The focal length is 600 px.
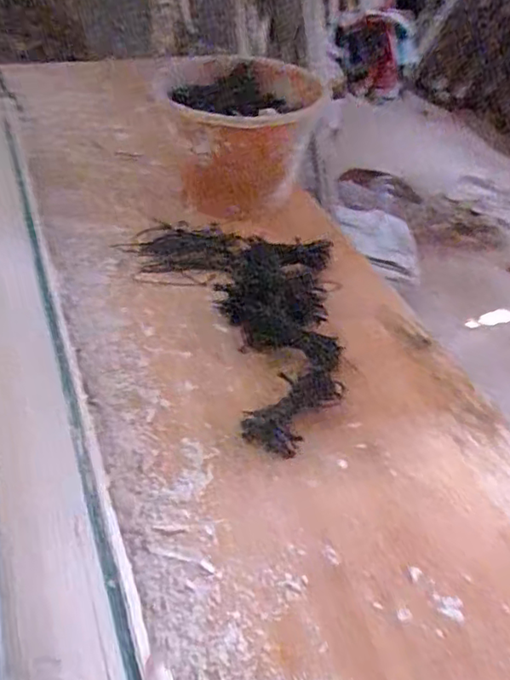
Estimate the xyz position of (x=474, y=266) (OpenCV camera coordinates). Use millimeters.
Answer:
(860, -290, 2322)

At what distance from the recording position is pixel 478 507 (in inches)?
24.98

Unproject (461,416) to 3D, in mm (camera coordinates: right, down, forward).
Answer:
(245, 89, 718)

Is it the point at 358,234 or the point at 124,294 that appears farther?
the point at 358,234

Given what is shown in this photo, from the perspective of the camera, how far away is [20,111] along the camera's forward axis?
45.47 inches

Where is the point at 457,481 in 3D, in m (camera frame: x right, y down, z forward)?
(0.218, 0.151, 0.655)

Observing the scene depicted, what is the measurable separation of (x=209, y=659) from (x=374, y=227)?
6.145 feet

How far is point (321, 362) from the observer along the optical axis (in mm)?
732

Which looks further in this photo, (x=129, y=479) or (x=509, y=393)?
(x=509, y=393)

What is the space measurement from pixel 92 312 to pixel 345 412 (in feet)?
1.166

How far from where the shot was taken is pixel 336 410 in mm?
697

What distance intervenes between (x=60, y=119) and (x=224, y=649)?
1041 mm

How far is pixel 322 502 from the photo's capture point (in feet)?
2.039

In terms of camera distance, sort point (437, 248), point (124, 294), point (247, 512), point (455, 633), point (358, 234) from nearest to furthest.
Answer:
point (455, 633), point (247, 512), point (124, 294), point (358, 234), point (437, 248)

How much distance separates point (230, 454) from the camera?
650 mm

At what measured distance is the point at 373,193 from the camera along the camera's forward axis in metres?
2.223

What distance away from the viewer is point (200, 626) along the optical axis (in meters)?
0.529

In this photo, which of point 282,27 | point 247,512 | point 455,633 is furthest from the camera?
point 282,27

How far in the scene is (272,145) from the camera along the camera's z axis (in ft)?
2.871

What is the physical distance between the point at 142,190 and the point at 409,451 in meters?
0.610

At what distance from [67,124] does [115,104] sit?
0.357ft

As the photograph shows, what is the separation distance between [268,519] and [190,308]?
1.039ft

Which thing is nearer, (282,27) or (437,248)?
(282,27)
